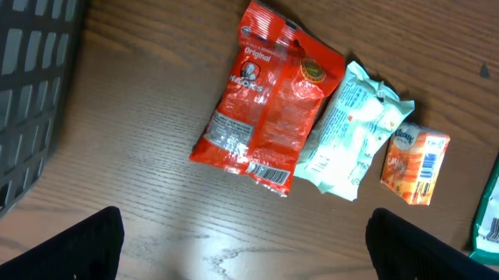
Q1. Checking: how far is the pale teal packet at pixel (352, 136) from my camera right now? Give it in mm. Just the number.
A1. 285

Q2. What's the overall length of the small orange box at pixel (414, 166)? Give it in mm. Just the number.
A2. 73

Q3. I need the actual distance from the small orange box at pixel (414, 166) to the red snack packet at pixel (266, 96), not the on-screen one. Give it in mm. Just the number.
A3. 161

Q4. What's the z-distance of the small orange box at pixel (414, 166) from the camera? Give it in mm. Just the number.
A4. 275

